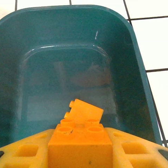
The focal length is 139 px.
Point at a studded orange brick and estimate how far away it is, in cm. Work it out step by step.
Location: (79, 138)
Edges: (48, 143), (111, 143)
Size in the image = 111 - 48 = 63 px
Real size ≈ 2.9 cm
Depth = focal length × real size / size in the image = 139 × 2.9 / 63 = 6.4 cm
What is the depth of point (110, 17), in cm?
16.4
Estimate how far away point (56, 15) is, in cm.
16.9
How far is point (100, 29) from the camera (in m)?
0.183
